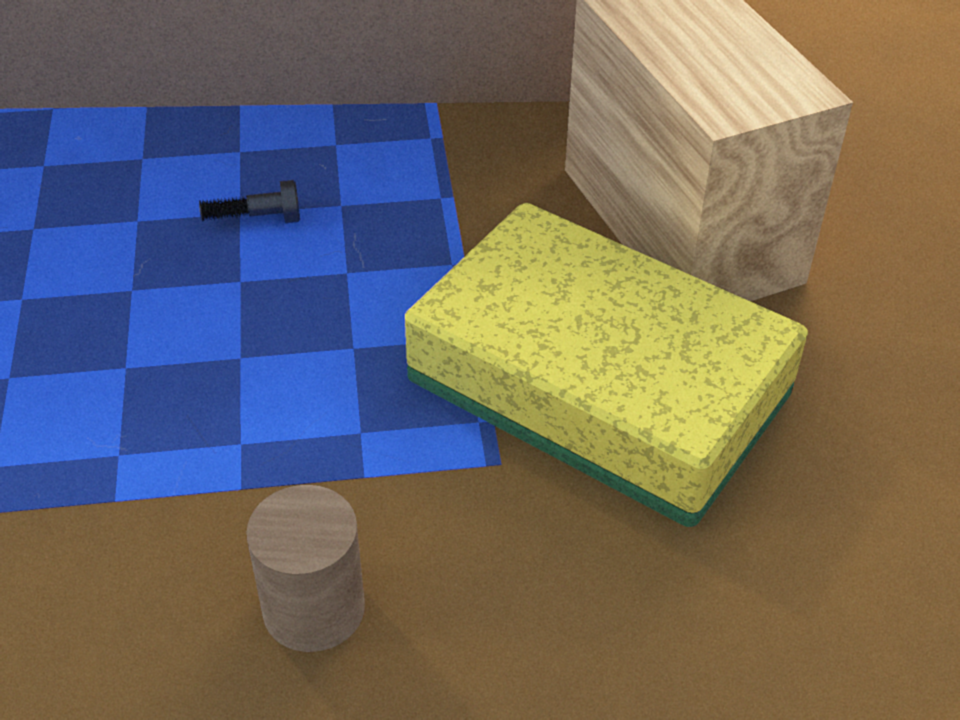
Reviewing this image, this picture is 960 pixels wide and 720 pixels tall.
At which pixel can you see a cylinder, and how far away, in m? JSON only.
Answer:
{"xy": [307, 567], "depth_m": 0.325}

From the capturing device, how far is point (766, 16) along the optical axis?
56.9 centimetres

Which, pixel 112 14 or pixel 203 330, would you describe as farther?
pixel 112 14

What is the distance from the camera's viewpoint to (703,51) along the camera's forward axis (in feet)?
1.364

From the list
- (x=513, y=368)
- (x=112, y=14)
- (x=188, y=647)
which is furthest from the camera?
(x=112, y=14)

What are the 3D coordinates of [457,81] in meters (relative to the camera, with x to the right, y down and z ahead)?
(-0.009, -0.110, 0.515)

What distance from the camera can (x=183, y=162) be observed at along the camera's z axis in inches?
19.48

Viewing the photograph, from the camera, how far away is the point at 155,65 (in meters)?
0.506

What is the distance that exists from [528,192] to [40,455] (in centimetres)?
19.7

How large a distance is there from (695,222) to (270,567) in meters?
0.174

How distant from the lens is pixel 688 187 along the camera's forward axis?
406 mm

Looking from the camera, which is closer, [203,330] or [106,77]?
[203,330]

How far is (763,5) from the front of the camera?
22.65 inches

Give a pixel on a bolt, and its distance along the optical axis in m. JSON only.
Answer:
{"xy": [256, 205], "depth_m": 0.462}

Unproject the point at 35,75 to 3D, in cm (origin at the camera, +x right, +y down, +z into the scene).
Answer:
(-17.2, -11.0, 50.7)

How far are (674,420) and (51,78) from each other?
29.1 centimetres

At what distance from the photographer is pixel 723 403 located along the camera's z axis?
14.66 inches

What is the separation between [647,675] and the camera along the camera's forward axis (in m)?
0.346

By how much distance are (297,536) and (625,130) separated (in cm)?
18.6
